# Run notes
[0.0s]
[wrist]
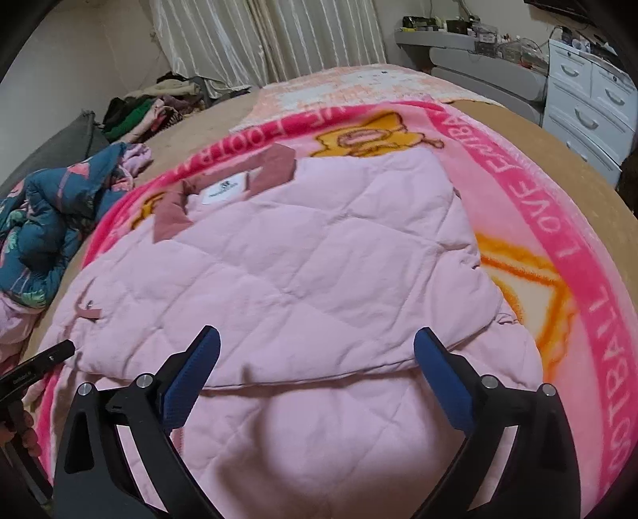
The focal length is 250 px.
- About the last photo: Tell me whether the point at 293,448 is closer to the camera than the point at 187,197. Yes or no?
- yes
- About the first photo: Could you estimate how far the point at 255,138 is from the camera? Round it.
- It's 45cm away.
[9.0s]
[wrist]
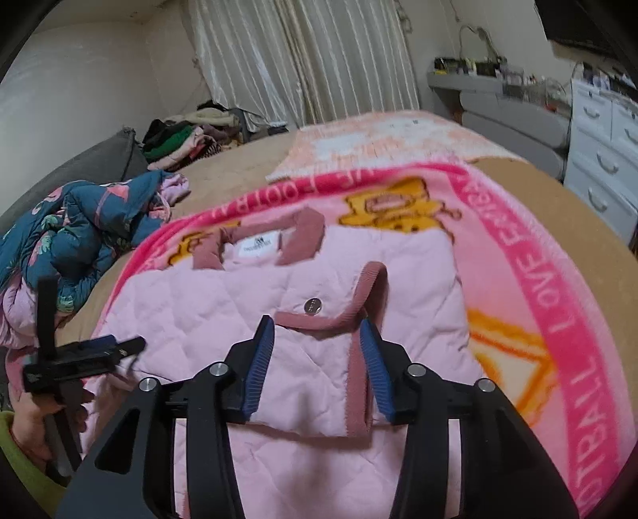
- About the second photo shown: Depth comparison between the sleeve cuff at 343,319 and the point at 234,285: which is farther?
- the point at 234,285
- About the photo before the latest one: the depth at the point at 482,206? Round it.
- The point at 482,206 sits about 22cm away.
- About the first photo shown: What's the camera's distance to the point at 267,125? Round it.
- Roughly 44cm from the viewpoint.
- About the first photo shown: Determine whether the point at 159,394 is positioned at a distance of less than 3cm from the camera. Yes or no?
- no
